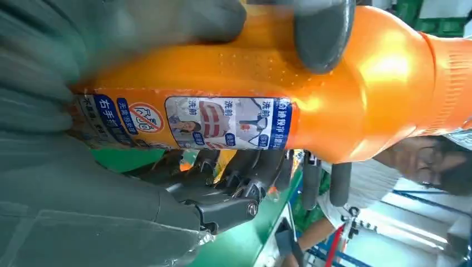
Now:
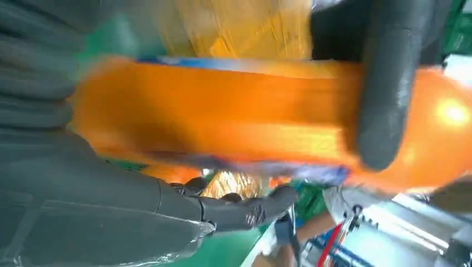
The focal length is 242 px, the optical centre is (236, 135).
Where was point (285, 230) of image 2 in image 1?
[286, 239]
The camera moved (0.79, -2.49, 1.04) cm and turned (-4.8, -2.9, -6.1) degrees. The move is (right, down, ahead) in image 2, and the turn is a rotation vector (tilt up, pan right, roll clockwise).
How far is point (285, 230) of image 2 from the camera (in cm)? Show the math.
In image 1: (286, 239)
Lens distortion: small
Without the rotation = (286, 239) rotated by (4.8, 2.9, 6.1) degrees = (287, 222)
Parallax in y = 222 - 230 = -8 px, too small to triangulate
Depth ≈ 96.9 cm
